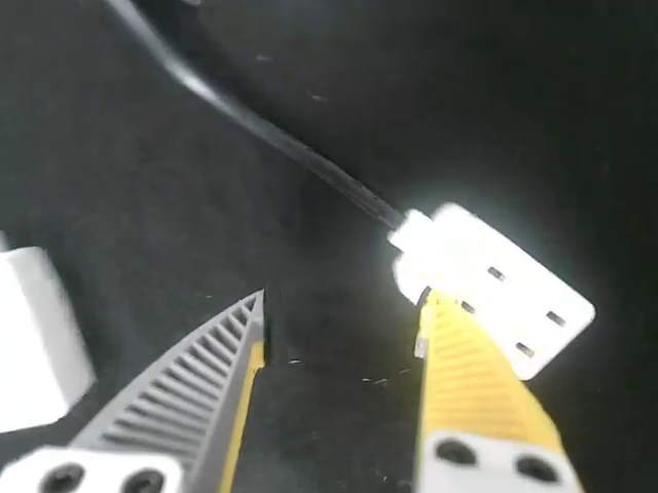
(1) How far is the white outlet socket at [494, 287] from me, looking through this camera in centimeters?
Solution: 13.1 cm
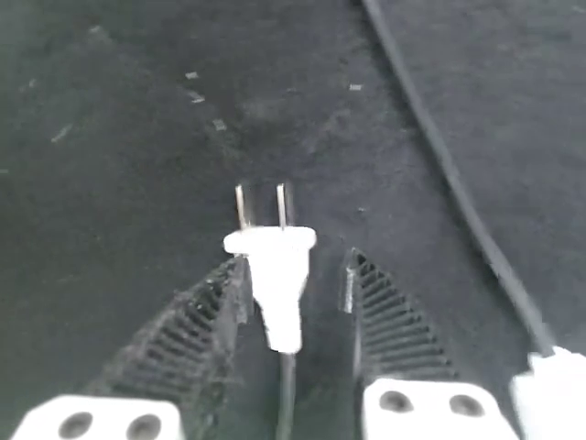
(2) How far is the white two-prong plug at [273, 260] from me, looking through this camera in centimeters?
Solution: 11.4 cm
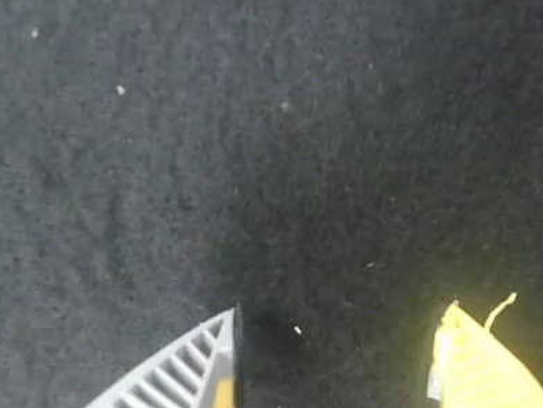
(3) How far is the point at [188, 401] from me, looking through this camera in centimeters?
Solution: 9.5 cm
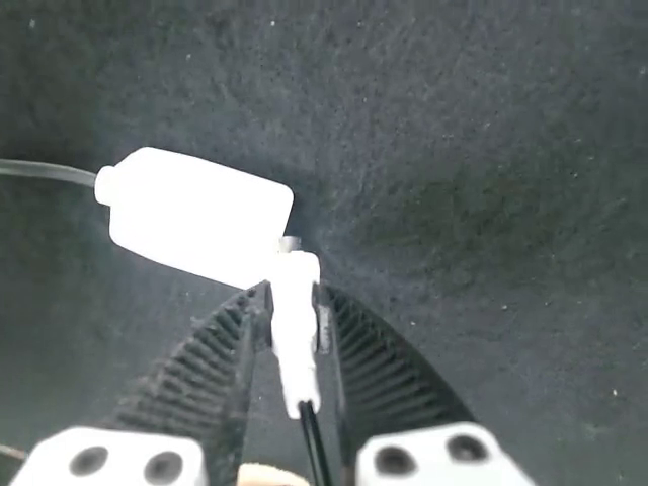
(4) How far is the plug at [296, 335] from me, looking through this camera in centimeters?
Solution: 12.0 cm
